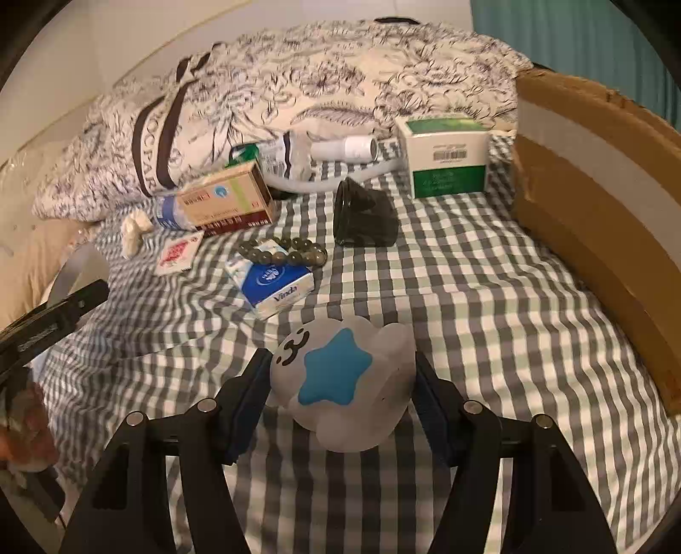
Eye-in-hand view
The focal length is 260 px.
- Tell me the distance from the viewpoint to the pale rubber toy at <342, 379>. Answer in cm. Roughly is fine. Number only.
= 9
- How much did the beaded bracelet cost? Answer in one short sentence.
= The photo doesn't show what the bracelet cost, so I can't tell.
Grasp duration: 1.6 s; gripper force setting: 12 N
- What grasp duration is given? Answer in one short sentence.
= The grasp duration is 1.6 s.
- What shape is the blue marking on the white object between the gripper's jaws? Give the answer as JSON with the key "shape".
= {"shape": "star"}
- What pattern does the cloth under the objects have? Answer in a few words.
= Dark and white checks
